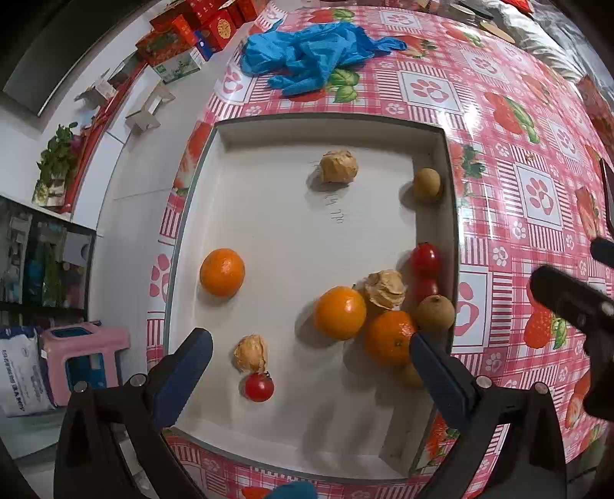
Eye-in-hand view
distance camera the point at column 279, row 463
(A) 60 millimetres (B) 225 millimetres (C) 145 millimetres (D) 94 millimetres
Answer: C
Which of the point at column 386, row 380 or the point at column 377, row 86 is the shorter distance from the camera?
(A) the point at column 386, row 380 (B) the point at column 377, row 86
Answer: A
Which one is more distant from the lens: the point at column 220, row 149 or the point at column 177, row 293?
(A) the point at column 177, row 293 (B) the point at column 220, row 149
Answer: B
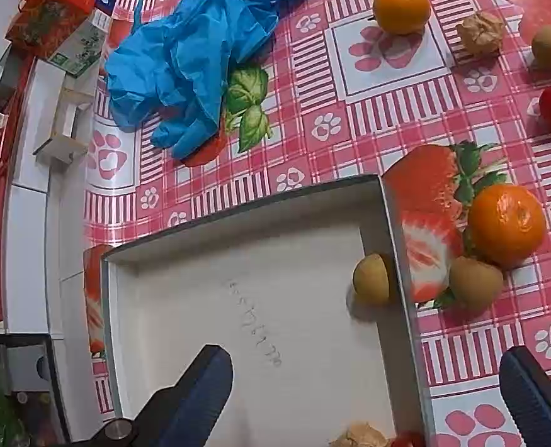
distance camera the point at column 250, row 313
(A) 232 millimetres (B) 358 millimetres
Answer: A
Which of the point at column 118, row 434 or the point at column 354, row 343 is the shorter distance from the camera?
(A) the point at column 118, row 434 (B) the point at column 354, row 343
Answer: A
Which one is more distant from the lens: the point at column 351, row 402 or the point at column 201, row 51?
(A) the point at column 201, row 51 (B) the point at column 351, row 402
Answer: A
